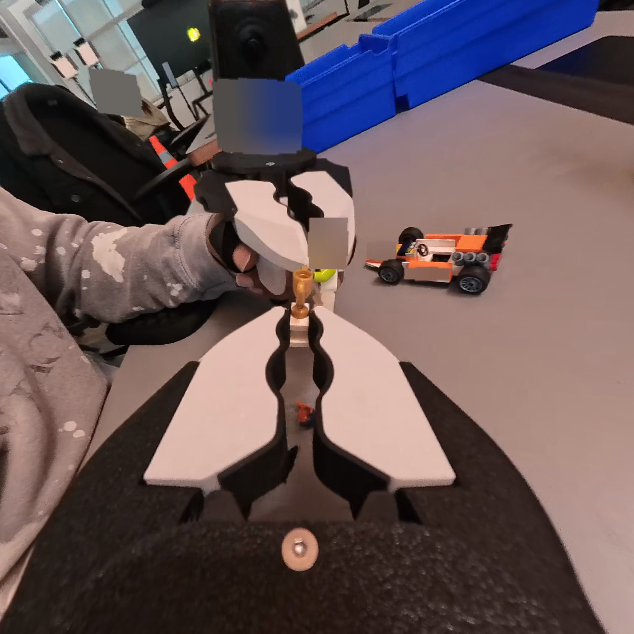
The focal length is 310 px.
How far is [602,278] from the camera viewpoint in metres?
0.210

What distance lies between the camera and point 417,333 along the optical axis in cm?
23.0

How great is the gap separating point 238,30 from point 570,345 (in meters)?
0.258

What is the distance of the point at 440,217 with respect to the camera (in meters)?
0.317

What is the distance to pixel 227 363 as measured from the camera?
0.093 m

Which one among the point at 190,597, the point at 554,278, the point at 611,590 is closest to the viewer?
the point at 190,597

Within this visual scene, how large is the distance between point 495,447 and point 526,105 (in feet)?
1.607

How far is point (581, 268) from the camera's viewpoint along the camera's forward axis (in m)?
0.220

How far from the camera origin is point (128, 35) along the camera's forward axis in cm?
501.7

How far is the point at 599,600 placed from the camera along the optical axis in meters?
0.117

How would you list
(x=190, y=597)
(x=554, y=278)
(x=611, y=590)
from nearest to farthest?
(x=190, y=597)
(x=611, y=590)
(x=554, y=278)

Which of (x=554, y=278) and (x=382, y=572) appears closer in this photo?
(x=382, y=572)

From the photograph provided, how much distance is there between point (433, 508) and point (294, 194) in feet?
0.559

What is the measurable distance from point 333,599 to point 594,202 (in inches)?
12.88

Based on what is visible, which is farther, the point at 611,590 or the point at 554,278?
the point at 554,278

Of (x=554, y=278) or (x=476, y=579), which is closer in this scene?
(x=476, y=579)

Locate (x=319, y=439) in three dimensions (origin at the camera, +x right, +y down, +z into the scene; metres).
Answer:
(0.000, 0.029, 0.071)

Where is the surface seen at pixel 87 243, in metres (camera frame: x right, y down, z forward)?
(-0.258, -0.081, 0.339)

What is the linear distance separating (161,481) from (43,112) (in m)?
1.278

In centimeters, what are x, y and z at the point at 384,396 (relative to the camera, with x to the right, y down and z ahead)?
(1.8, 2.2, 8.3)

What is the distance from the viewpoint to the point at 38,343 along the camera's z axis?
28.1 centimetres

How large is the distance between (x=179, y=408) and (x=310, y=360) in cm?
17.5

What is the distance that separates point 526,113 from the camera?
396mm
